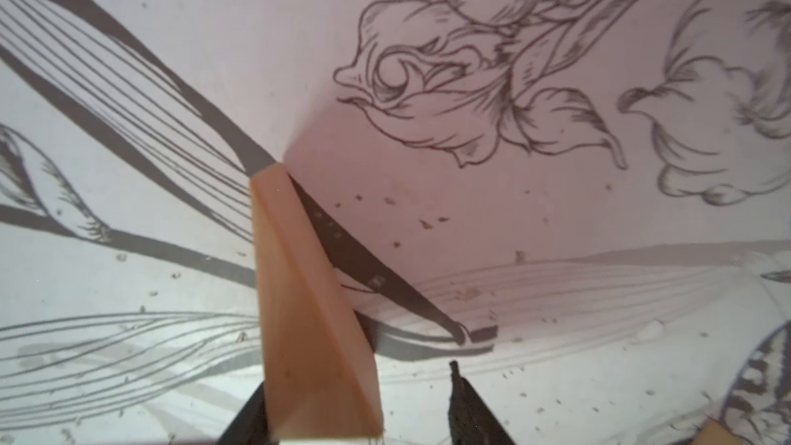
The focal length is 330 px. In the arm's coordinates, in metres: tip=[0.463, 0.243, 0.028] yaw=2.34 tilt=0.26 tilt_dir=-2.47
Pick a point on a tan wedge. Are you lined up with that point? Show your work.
Tan wedge: pixel (308, 329)
Going straight down, the gripper lands at: (366, 365)
Gap right in the picture ~ -0.013 m
Gap up in the picture ~ 0.031 m
Picture right, in the arm's axes = (cos(yaw), sin(yaw)) = (cos(2.34), sin(2.34)) = (-0.696, 0.718)
Picture up, in the arm's axes = (-sin(yaw), cos(yaw)) = (-0.718, -0.696)
Move = gap right * picture right + gap up * picture up = -0.013 * (-0.696, 0.718) + 0.031 * (-0.718, -0.696) = (-0.013, -0.031) m
New position = tip + move = (0.463, 0.243) + (-0.013, -0.031) = (0.450, 0.212) m
Distance to move = sqrt((-0.013)**2 + (-0.031)**2) = 0.034 m
Lined up (within 0.02 m)? 0.034 >= 0.02, so no
